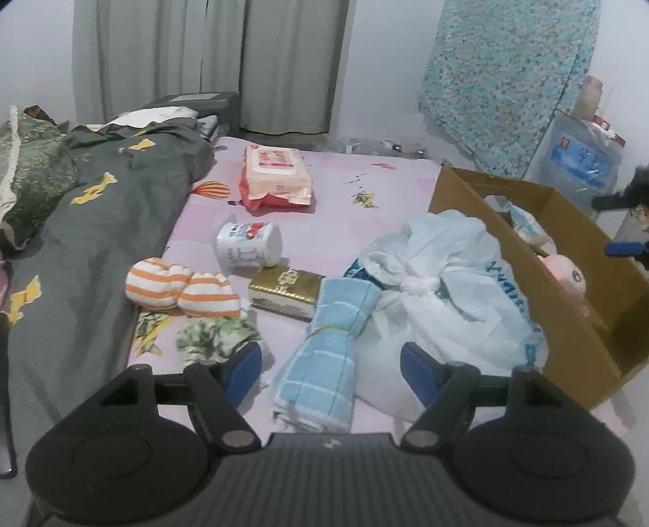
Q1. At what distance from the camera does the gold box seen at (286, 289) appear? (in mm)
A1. about 318 millimetres

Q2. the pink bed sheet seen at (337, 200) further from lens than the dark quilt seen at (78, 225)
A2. yes

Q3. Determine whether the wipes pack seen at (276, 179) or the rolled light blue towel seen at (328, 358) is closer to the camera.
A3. the rolled light blue towel

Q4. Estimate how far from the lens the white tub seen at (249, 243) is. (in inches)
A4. about 12.9 inches

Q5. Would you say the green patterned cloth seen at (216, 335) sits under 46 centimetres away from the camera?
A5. yes

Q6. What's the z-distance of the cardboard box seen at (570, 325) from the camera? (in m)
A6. about 0.216 metres

